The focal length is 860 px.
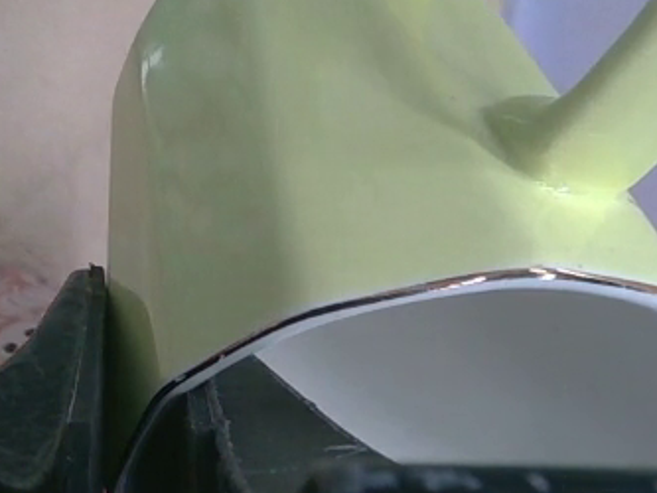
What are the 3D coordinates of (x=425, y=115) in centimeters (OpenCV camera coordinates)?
(1.1, -1.6, 10.6)

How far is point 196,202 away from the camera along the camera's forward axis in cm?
10.5

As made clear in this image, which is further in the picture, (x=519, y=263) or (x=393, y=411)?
(x=393, y=411)

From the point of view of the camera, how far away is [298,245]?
0.094m

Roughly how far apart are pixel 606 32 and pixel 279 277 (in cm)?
47.8

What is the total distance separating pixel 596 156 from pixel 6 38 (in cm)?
24.8

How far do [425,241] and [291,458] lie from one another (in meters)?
0.029

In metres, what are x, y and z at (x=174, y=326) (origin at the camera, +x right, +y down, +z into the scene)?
(-0.017, 0.009, 0.095)

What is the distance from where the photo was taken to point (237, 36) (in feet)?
0.393

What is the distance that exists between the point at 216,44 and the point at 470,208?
0.047m

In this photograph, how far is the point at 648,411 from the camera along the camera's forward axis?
131 mm

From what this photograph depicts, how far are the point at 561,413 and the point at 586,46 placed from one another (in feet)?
1.404

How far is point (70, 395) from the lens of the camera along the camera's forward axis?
82 millimetres

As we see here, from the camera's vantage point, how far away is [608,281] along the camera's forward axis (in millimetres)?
98

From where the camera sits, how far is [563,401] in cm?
14.2

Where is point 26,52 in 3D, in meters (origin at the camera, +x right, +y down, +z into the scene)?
(-0.111, -0.072, 0.298)

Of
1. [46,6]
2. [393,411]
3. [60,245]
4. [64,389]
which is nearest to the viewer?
[64,389]

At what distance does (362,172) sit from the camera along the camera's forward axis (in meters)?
0.100

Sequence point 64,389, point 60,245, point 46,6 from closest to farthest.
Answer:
point 64,389
point 46,6
point 60,245

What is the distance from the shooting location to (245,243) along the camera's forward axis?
0.318ft

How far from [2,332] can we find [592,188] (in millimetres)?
209

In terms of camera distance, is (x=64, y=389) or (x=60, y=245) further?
(x=60, y=245)
